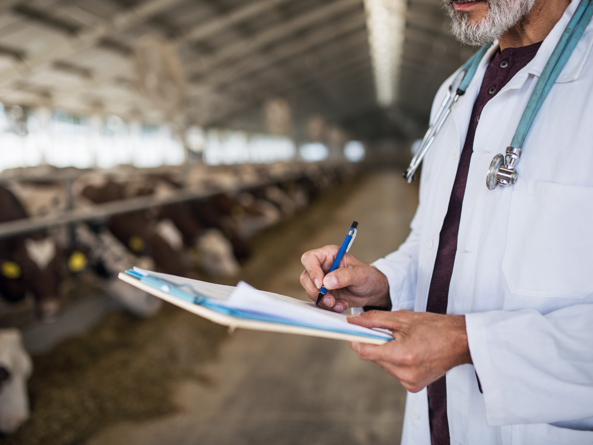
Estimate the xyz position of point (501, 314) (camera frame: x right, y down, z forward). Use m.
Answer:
(0.35, 0.16, 0.75)

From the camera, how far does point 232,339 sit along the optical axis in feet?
11.5

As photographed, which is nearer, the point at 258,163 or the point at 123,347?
the point at 123,347

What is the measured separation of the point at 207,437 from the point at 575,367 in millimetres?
2084

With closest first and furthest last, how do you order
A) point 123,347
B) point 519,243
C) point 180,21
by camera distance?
point 519,243, point 123,347, point 180,21

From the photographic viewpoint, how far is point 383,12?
15.0 meters

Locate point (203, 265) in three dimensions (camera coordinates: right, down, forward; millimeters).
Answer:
(-1092, 503, 5221)

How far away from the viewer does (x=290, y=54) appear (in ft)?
53.5

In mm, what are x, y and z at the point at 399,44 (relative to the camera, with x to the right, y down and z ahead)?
(4421, -7674, 18819)

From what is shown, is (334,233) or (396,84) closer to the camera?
(334,233)

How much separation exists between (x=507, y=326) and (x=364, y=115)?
40797 millimetres

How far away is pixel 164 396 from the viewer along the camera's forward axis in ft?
8.84

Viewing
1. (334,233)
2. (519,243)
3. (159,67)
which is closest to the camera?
(519,243)

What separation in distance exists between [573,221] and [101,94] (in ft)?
54.5

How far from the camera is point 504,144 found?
90cm

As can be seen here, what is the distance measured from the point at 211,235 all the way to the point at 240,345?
2178mm

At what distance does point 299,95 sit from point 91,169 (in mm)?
18869

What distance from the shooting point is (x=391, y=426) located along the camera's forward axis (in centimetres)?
239

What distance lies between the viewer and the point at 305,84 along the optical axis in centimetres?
2242

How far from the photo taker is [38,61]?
1065 centimetres

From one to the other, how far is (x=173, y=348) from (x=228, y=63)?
1367 cm

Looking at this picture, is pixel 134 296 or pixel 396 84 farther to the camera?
pixel 396 84

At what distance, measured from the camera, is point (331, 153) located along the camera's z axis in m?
28.0
